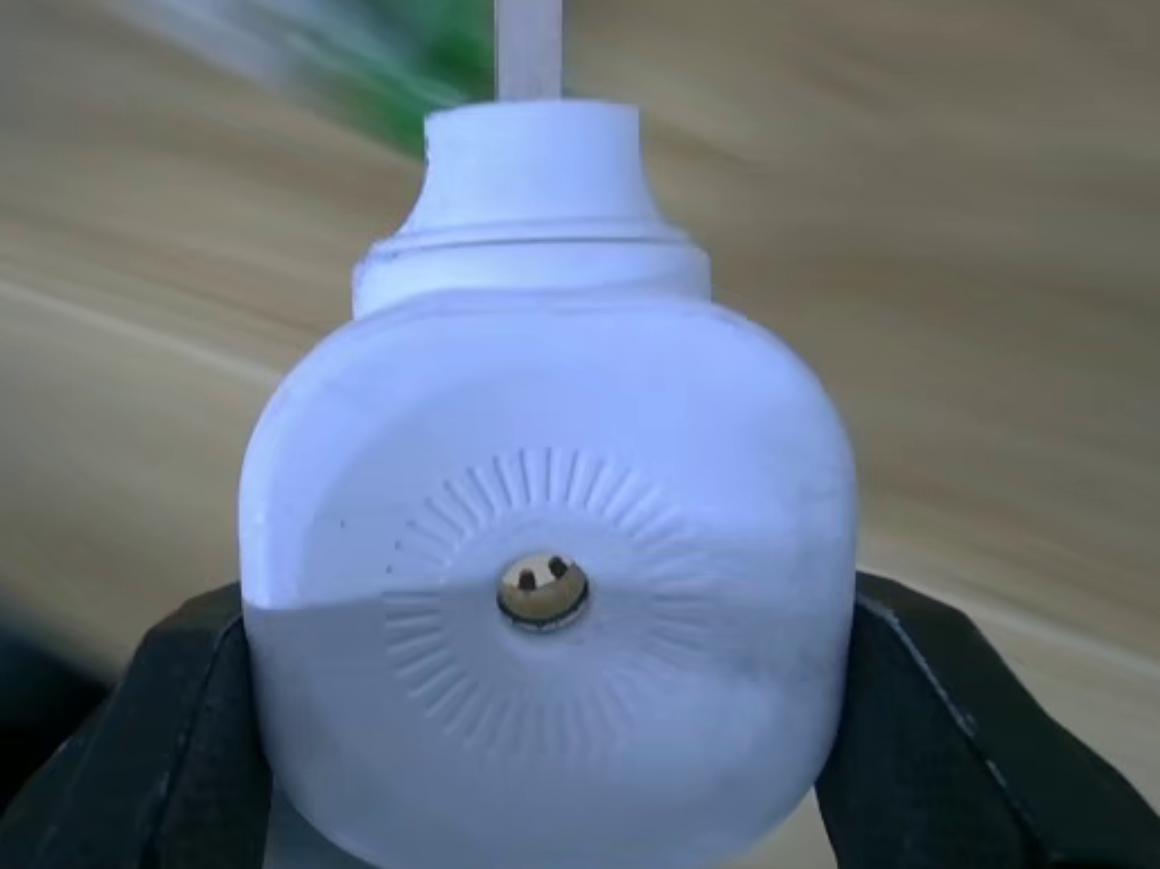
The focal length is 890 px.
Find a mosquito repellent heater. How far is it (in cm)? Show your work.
Location: (545, 506)
Edge pixels: (260, 420), (840, 420)
Size in pixels = 840 - 260 = 580 px
Real size ~ 5.2 cm
Depth = focal length * real size / size in pixels = 890 * 5.2 / 580 = 8.0 cm
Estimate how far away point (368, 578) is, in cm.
7.9
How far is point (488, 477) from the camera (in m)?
0.078
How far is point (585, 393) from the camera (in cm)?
7.6
